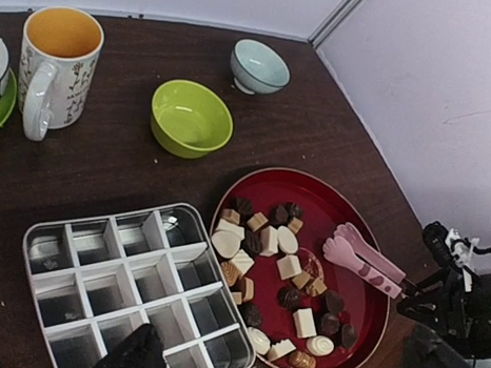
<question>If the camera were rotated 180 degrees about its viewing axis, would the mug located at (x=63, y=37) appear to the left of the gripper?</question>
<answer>No</answer>
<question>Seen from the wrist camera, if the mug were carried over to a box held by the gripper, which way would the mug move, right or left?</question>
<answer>Right</answer>
